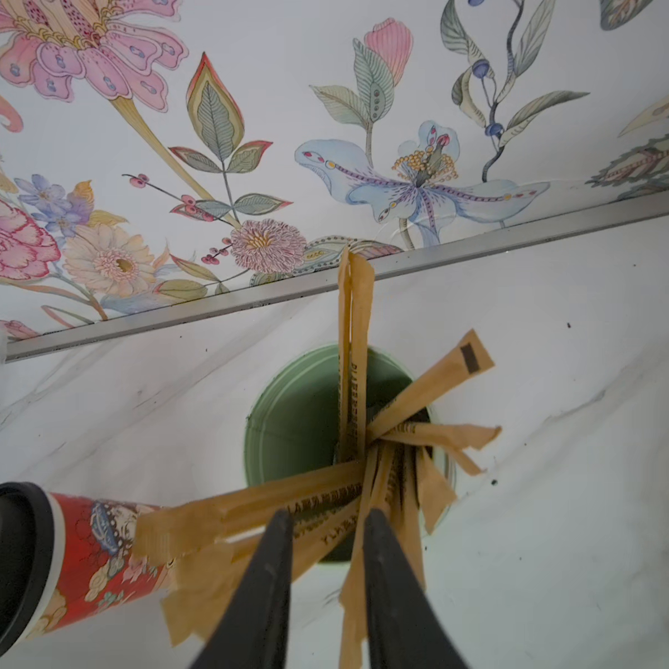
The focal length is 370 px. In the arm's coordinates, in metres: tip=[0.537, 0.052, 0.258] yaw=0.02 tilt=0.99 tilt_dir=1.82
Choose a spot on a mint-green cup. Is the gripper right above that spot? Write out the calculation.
Mint-green cup: pixel (279, 416)
Spot straight below the gripper: (428, 534)
Error right in the picture ≈ -0.065 m
Error up in the picture ≈ 0.057 m
Picture right, in the arm's axes = (cos(yaw), sin(yaw)) = (cos(0.02), sin(0.02)) = (1.000, 0.020)
Picture up, in the arm's axes = (-sin(yaw), cos(yaw)) = (-0.020, 1.000)
Move = error right · picture right + error up · picture up = -0.065 · (1.000, 0.020) + 0.057 · (-0.020, 1.000) = (-0.066, 0.056) m
Goal = tip + move = (0.537, 0.052) + (-0.066, 0.056) = (0.471, 0.108) m
Distance to move = √((-0.066)² + 0.056²) = 0.087 m
Lined up (within 0.02 m)? 0.087 ≥ 0.02, so no
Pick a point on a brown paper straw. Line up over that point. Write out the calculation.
Brown paper straw: pixel (465, 360)
Spot straight below the gripper: (428, 534)
Error right in the picture ≈ 0.042 m
Error up in the picture ≈ 0.054 m
Picture right, in the arm's axes = (cos(yaw), sin(yaw)) = (cos(0.02), sin(0.02)) = (1.000, 0.020)
Picture up, in the arm's axes = (-sin(yaw), cos(yaw)) = (-0.020, 1.000)
Move = error right · picture right + error up · picture up = 0.042 · (1.000, 0.020) + 0.054 · (-0.020, 1.000) = (0.041, 0.055) m
Goal = tip + move = (0.537, 0.052) + (0.041, 0.055) = (0.578, 0.107) m
Distance to move = √(0.041² + 0.055²) = 0.069 m
Lined up already (within 0.02 m)? 0.069 ≥ 0.02, so no
